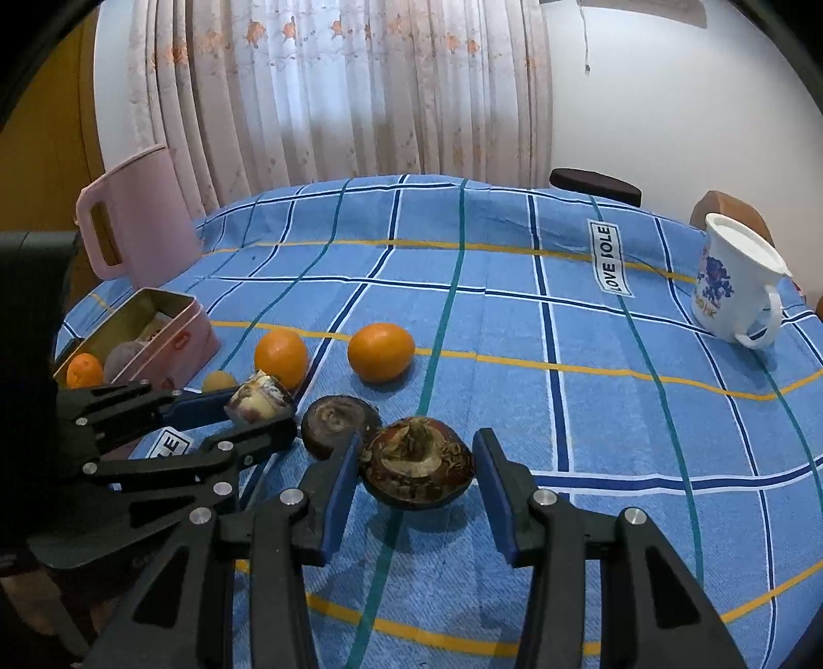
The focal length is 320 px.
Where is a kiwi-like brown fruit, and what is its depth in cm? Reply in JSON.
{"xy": [329, 423], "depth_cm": 14.2}
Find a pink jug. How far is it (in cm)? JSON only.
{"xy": [158, 245], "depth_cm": 33.3}
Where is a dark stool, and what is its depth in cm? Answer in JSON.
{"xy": [570, 179], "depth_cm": 149.4}
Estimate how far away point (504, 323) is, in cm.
22.1
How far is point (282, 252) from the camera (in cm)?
35.1
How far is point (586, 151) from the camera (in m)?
1.703
